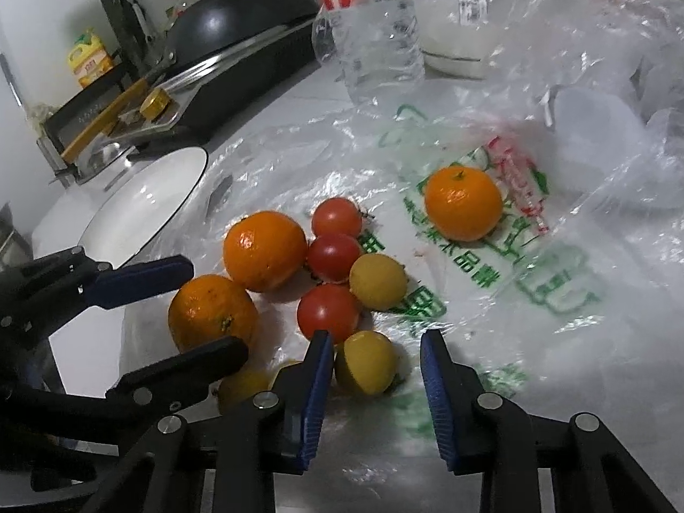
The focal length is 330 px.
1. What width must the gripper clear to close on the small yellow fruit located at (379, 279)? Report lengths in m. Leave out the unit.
0.025
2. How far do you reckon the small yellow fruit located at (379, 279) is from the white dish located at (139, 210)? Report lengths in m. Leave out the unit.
0.298
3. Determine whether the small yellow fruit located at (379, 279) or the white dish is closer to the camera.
small yellow fruit
